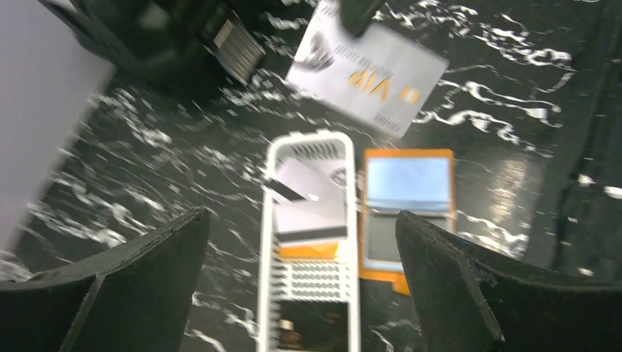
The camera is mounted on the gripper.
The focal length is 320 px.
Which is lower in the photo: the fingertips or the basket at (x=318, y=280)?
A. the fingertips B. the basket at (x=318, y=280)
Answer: B
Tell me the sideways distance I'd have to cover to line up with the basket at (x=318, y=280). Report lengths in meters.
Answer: 0.018 m right
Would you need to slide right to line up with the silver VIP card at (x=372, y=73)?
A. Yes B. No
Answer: A
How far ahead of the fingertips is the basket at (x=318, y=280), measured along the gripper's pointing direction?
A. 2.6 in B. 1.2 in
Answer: A
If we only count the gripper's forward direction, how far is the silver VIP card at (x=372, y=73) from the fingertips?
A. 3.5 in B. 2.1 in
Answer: A
